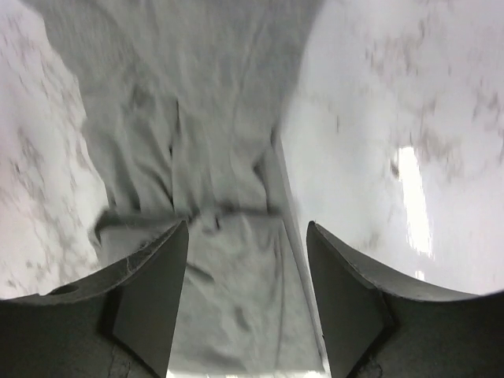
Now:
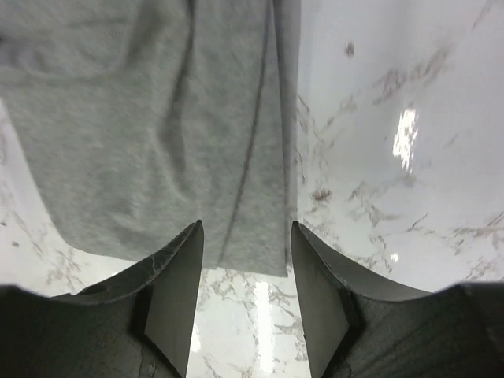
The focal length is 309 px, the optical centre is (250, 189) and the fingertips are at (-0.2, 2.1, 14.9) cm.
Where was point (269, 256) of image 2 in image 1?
[309, 360]
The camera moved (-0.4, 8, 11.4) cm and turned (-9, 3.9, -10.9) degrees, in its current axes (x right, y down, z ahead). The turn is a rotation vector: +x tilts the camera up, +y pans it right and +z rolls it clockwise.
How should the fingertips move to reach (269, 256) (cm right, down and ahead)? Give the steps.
Same point in image 1: (309, 360)
Lens distortion: small
Corrected for the turn = (309, 360) rotated by (9, -3.9, 10.9) degrees = (258, 306)
Disparity in y = 306 - 256 = 50 px
Pixels from centre = 306 - 189 = 117 px
Depth = (focal length * move down - pixels from centre * move ahead) / disparity = (309 * 8 - 117 * 11.4) / 50 = (2472 - 1333.8) / 50 = 1138.2 / 50 = 22.8 cm
Right of the camera = (x - centre x) * depth / focal length = (269 - 250) * 22.8 / 309 = 1.4 cm
Down from the camera = (y - centre y) * depth / focal length = (256 - 189) * 22.8 / 309 = 4.9 cm
From the fingertips = (right, down, depth) - fingertips = (1.4, 4.9, 22.8) - (-0.2, 2.1, 14.9) = (1.6, 2.8, 7.9) cm
Would the fingertips close on that exact spot? no
